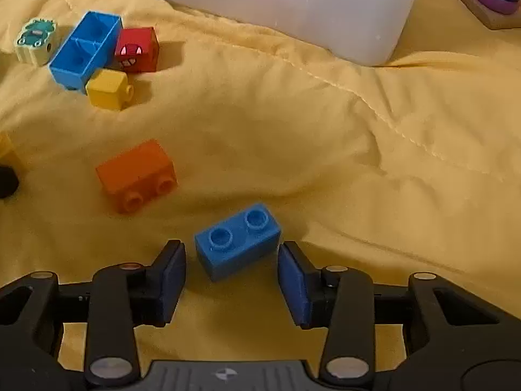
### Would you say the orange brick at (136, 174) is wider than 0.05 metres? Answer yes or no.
no

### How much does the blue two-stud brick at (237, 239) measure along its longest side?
That's around 0.033 metres.

